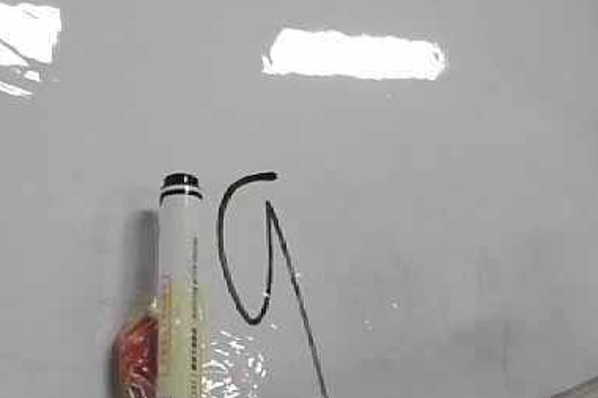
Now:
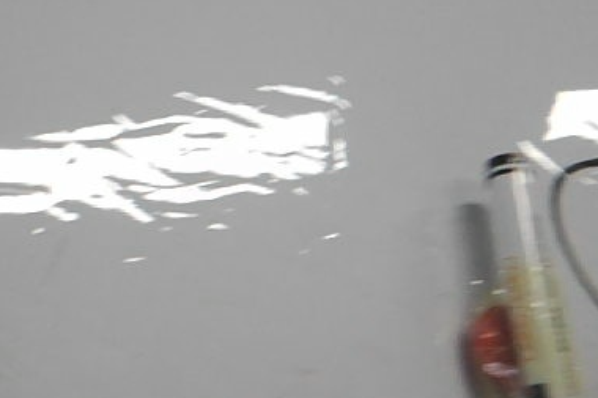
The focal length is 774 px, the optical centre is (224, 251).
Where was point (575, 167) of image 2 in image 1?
[245, 180]
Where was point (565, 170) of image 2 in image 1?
[236, 183]
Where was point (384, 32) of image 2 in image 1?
[86, 18]
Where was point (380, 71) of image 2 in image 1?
[75, 61]
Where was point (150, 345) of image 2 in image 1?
out of view
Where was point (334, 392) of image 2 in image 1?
out of view
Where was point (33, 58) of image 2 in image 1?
out of view
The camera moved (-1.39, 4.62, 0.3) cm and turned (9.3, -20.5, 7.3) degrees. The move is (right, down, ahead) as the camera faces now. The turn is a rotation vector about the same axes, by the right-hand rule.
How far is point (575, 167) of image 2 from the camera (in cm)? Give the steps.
Match in image 1: (245, 180)
Lens distortion: small
Without the rotation = (245, 180) rotated by (-9.3, 20.5, -7.3) degrees = (535, 285)
Parallax in y = 285 - 167 = 118 px
Pixels from centre = 285 - 251 = 34 px
Depth = (focal length * move down - pixels from centre * move ahead) / parallax = (774 * 4.62 - 34 * 0.3) / 118 = (3575.88 - 10.2) / 118 = 3565.68 / 118 = 30.2 cm
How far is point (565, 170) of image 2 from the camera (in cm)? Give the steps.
Match in image 1: (236, 183)
Lens distortion: small
Without the rotation = (236, 183) rotated by (-9.3, 20.5, -7.3) degrees = (525, 290)
Parallax in y = 290 - 170 = 120 px
Pixels from centre = 290 - 251 = 39 px
Depth = (focal length * move down - pixels from centre * move ahead) / parallax = (774 * 4.62 - 39 * 0.3) / 120 = (3575.88 - 11.7) / 120 = 3564.18 / 120 = 29.7 cm
